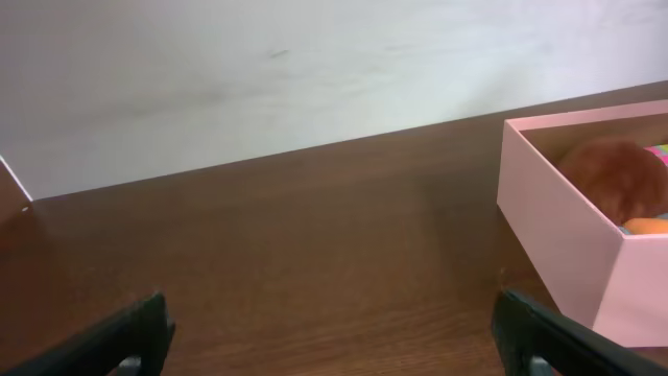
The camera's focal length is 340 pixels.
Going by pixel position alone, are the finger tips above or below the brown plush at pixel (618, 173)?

below

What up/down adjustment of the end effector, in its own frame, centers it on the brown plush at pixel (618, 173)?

down by 4.3 cm

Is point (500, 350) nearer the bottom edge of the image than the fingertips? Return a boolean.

true

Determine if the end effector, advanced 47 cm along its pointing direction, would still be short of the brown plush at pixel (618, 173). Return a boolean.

false

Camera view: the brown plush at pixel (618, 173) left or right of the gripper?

right

